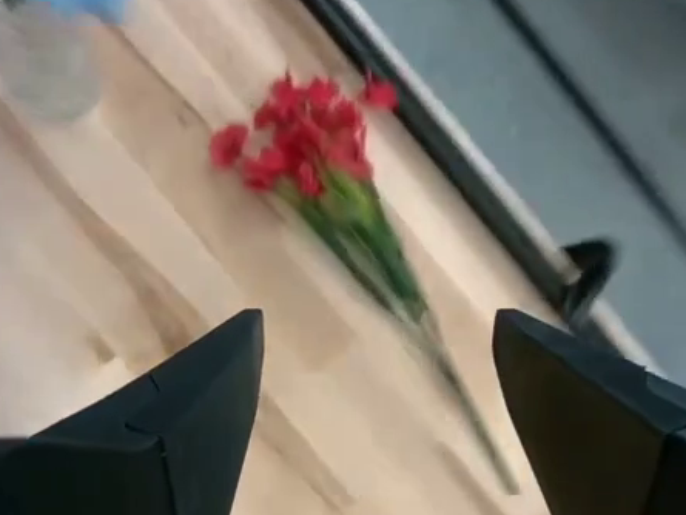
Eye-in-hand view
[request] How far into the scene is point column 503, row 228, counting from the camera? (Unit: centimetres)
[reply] approximately 40.8 centimetres
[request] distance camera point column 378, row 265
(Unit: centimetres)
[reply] approximately 37.4 centimetres
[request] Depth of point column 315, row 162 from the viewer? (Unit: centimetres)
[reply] approximately 35.0 centimetres
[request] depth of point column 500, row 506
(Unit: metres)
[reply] approximately 0.379 metres
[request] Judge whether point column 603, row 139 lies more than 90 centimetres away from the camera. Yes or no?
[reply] yes
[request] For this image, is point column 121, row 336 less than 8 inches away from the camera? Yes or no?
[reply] no
